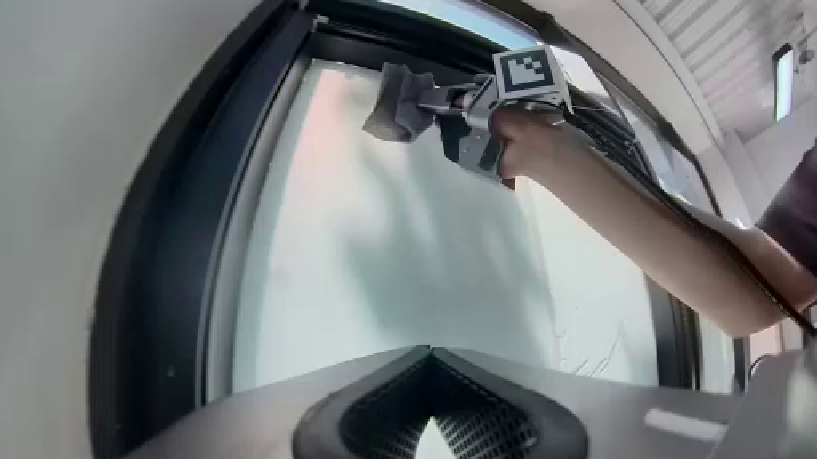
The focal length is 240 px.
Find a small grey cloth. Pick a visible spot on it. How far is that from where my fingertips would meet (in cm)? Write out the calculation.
Where the fingertips would meet: at (441, 338), depth ≈ 11.0 cm
Small grey cloth: at (395, 120), depth ≈ 30.8 cm
Forward = object depth − fingertip depth = 30.8 − 11.0 = 19.8 cm
Right of the fingertips ≈ -4.8 cm
Down from the fingertips ≈ -19.7 cm
Total distance = √(forward² + right² + down²) = √(19.8² + (-4.8)² + (-19.7)²) = 28.3 cm
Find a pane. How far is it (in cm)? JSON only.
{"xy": [502, 24], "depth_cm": 88.4}
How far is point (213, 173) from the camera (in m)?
0.157
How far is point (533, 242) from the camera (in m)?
0.384
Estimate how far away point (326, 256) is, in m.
0.256
